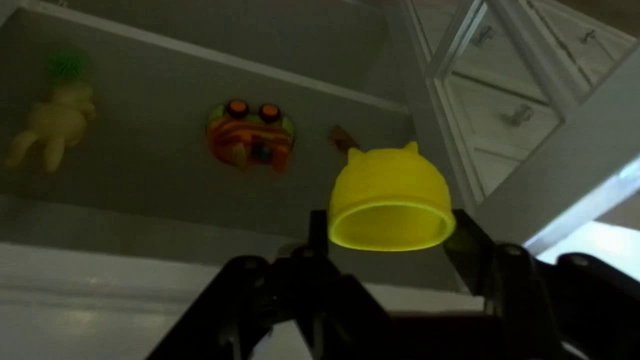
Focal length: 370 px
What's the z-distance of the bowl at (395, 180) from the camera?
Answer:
Close to 14.2 centimeters.
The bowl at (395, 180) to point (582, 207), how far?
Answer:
15.7 centimeters
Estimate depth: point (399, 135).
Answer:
The camera is 56.7 centimeters from point (399, 135).
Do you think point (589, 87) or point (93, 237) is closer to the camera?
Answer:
The nearer one is point (589, 87).
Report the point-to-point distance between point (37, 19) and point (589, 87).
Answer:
Best guess: 52.2 centimeters.
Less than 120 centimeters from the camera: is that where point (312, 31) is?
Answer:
Yes
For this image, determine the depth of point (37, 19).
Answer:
That's 40.0 centimeters.
